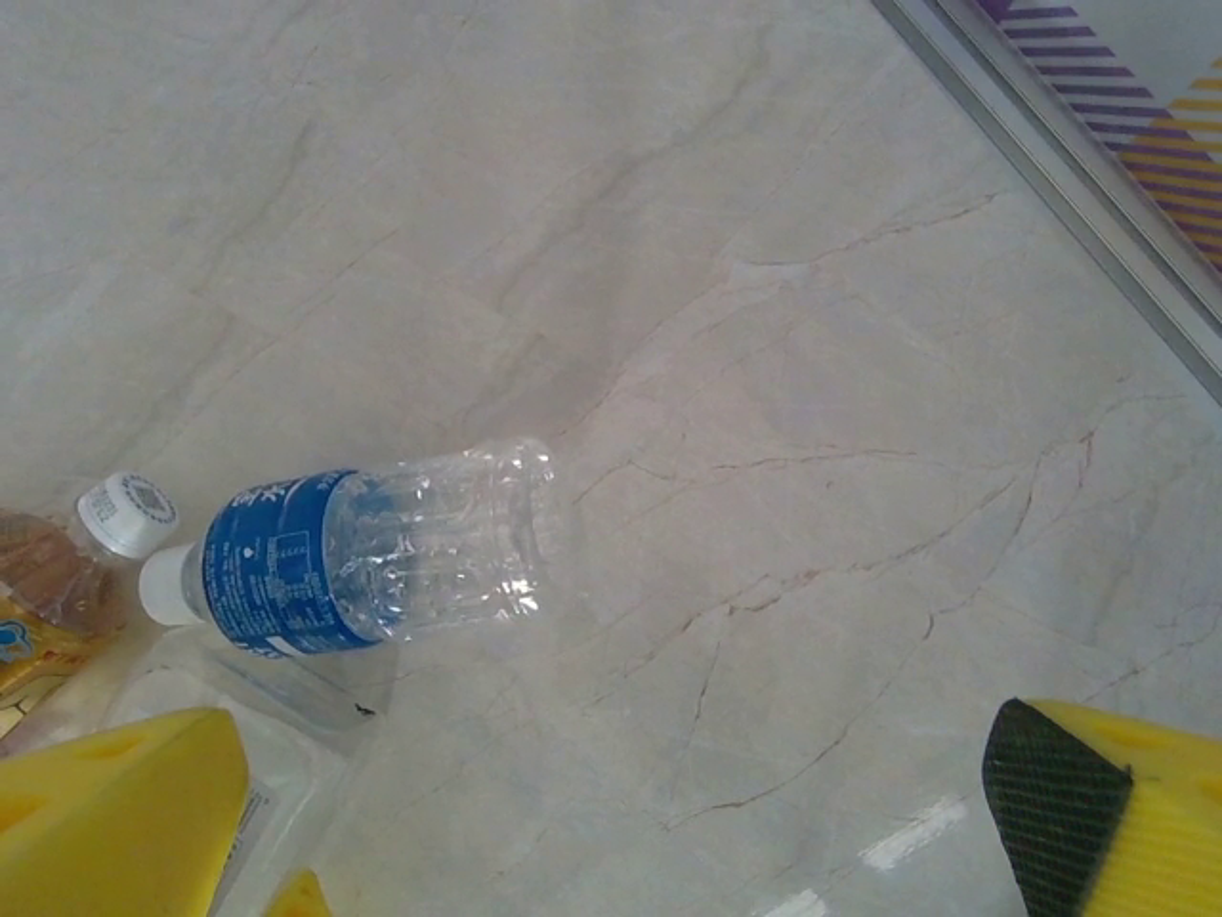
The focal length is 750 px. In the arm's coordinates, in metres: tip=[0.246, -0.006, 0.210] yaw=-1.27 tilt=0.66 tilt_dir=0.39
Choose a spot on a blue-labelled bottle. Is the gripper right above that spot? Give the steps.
Blue-labelled bottle: pixel (329, 562)
Going straight down, the gripper lands at: (649, 657)
Error right in the image ≈ -0.101 m
Error up in the image ≈ 0.032 m
Image right, in the arm's axes = (cos(yaw), sin(yaw)) = (cos(-1.27), sin(-1.27)) = (0.296, -0.955)
Image up, in the arm's axes = (-sin(yaw), cos(yaw)) = (0.955, 0.296)
Move = error right * image right + error up * image up = -0.101 * (0.296, -0.955) + 0.032 * (0.955, 0.296) = (0.001, 0.106) m
Target = tip + move = (0.246, -0.006) + (0.001, 0.106) = (0.247, 0.100) m
Length of the move = sqrt(0.001^2 + 0.106^2) = 0.106 m
Lined up (within 0.02 m)? 0.106 >= 0.02, so no
